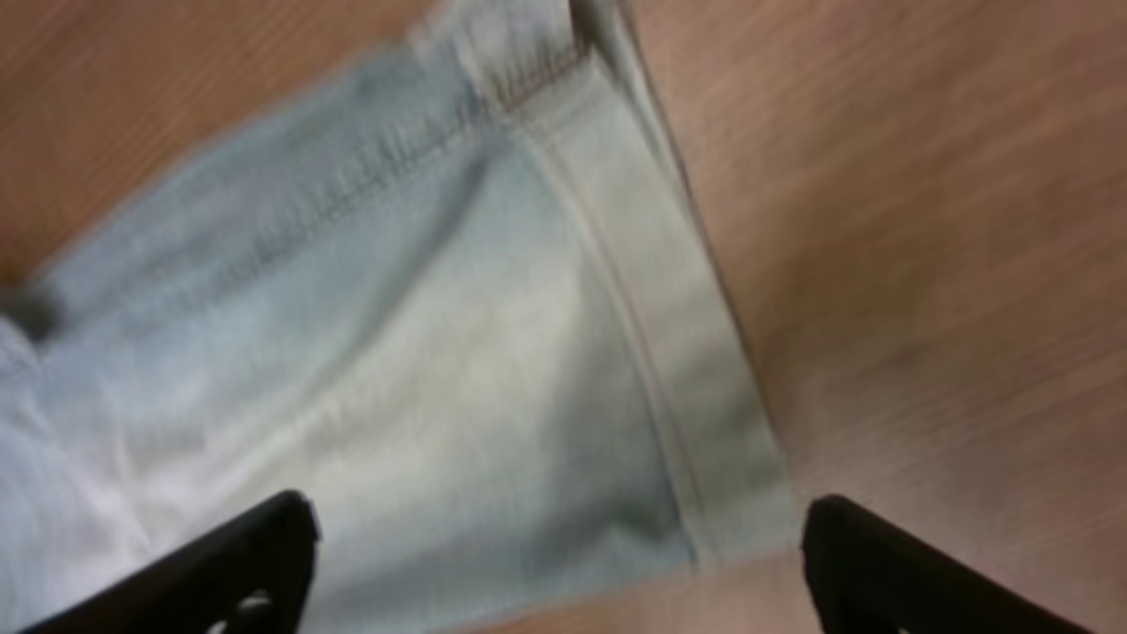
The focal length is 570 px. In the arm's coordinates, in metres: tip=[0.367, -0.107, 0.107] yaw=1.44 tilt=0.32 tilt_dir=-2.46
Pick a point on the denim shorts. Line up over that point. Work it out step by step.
Denim shorts: pixel (441, 353)
Going straight down, the gripper lands at: (635, 346)
Error right in the picture ≈ -0.077 m
Error up in the picture ≈ -0.008 m
Picture right, in the arm's axes = (cos(yaw), sin(yaw)) = (cos(1.44), sin(1.44)) = (0.130, 0.991)
Picture up, in the arm's axes = (-sin(yaw), cos(yaw)) = (-0.991, 0.130)
Move = error right * picture right + error up * picture up = -0.077 * (0.130, 0.991) + (-0.008) * (-0.991, 0.130) = (-0.002, -0.077) m
Goal = tip + move = (0.367, -0.107) + (-0.002, -0.077) = (0.365, -0.184) m
Length of the move = sqrt((-0.002)^2 + (-0.077)^2) = 0.077 m
Lined up to begin with (within 0.02 m)? 0.077 >= 0.02, so no
